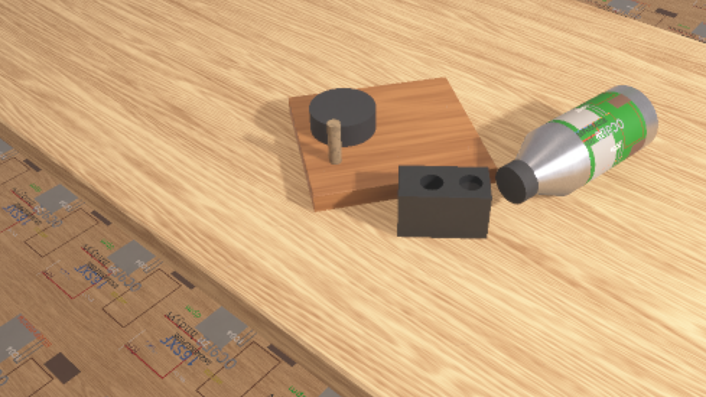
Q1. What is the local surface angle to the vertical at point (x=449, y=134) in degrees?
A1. 90

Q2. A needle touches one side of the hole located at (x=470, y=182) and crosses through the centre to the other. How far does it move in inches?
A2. 0.7

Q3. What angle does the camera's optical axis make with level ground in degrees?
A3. 42

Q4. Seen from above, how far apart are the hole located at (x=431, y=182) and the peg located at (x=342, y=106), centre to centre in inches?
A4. 4.6

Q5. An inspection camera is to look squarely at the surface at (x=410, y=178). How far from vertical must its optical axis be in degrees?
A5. 0

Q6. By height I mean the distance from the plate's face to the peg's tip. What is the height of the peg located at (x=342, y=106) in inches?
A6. 0.8

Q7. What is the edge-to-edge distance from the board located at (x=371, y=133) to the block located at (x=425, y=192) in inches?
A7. 0.3

